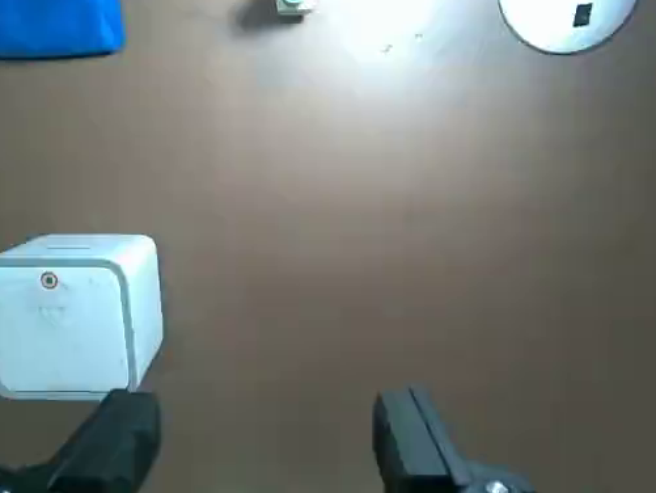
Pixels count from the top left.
farther object (the spot at column 625, row 222 | the spot at column 66, row 54): The spot at column 625, row 222.
d(the spot at column 618, row 28, the switch at pixel column 584, row 15): 0.043 metres.
camera range to the switch at pixel column 584, row 15: 0.518 metres.
direct distance the spot at column 625, row 222–the spot at column 567, row 127: 0.132 metres.
